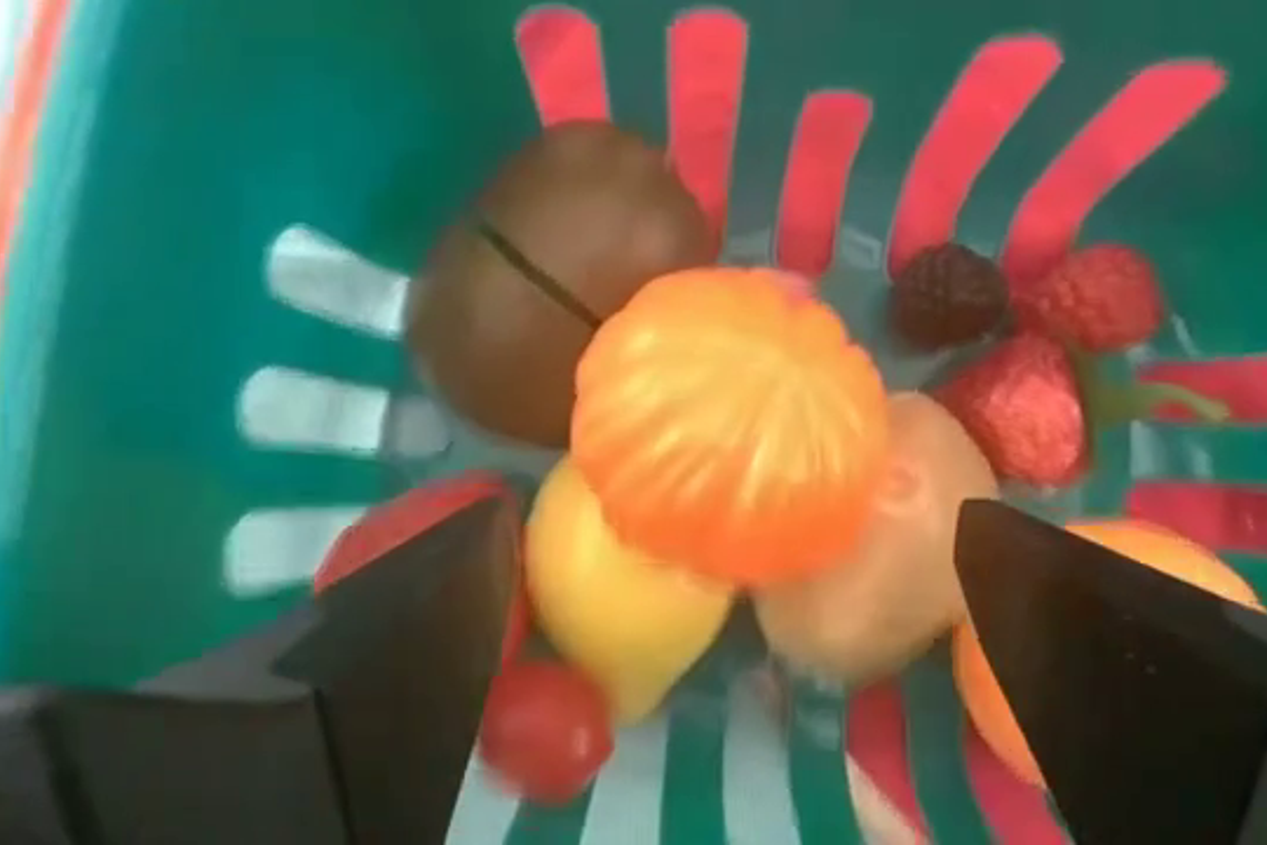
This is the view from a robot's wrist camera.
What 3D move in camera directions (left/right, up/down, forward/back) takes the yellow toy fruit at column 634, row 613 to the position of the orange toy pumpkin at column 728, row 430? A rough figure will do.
right 14 millimeters / up 31 millimeters / back 20 millimeters
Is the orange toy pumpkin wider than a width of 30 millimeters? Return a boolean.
true
